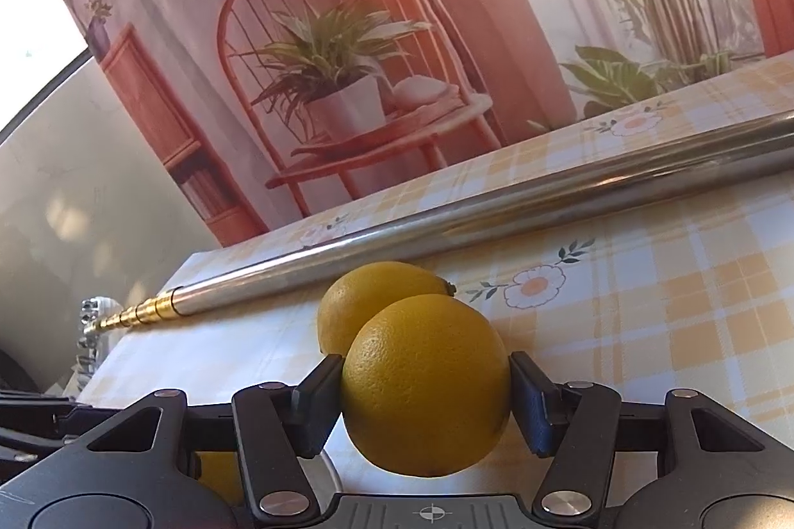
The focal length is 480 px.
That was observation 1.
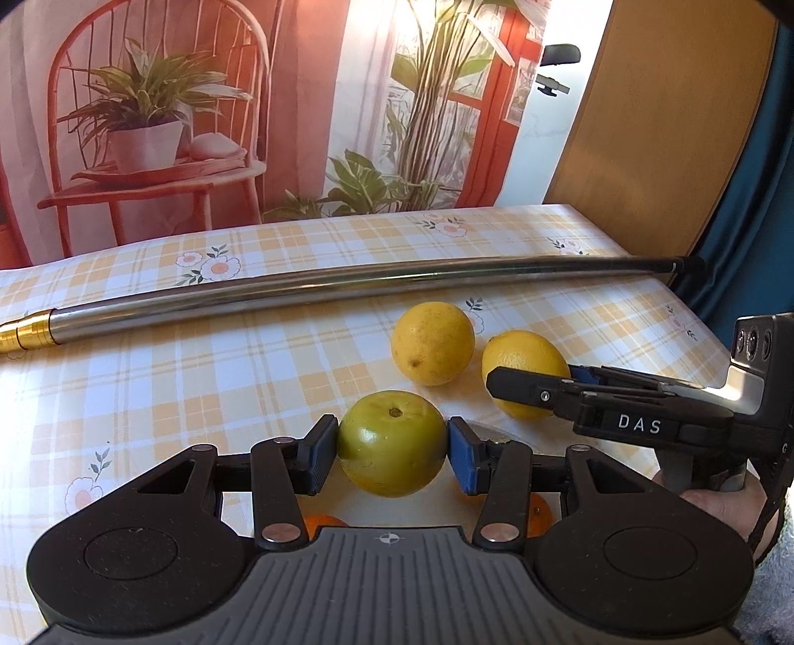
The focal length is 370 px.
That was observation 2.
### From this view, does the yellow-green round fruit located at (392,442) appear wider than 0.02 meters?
yes

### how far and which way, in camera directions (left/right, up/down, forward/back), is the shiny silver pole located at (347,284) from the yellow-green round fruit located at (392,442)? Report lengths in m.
left 0.034 meters, up 0.077 meters, forward 0.164 meters

